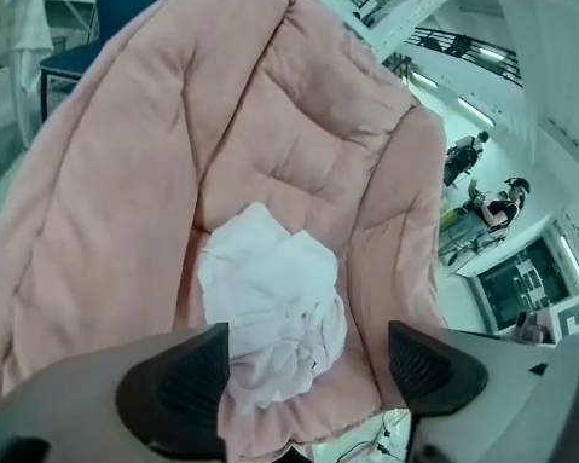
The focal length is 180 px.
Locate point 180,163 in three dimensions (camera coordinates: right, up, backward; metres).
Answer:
(-0.132, 0.081, -0.201)

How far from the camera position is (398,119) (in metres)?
0.357

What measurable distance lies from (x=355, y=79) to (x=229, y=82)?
234 millimetres

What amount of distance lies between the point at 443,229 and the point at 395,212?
1.808m

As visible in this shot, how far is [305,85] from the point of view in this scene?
0.274m

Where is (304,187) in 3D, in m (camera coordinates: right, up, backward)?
(0.030, 0.094, -0.384)

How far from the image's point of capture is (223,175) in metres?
0.292

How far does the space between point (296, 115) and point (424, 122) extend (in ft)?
1.106

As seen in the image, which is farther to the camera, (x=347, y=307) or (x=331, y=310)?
(x=347, y=307)

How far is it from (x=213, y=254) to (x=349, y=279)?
0.300m

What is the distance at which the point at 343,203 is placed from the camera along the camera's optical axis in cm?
39.4

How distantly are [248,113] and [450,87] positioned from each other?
5248mm

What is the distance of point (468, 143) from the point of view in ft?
5.698

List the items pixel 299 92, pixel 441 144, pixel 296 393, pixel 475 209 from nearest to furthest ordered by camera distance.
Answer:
1. pixel 296 393
2. pixel 299 92
3. pixel 441 144
4. pixel 475 209

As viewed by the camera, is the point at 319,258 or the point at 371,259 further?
the point at 371,259

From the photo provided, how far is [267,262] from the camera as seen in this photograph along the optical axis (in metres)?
0.270

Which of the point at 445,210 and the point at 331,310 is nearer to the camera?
the point at 331,310

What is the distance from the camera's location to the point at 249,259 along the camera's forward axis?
0.873 feet

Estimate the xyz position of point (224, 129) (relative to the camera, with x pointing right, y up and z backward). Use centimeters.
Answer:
(-10.4, 15.7, -26.0)

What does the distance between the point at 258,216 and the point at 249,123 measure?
0.513 ft

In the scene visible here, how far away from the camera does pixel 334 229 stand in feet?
1.320

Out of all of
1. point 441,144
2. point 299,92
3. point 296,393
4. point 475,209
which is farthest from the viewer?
point 475,209

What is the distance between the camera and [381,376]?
0.886 feet
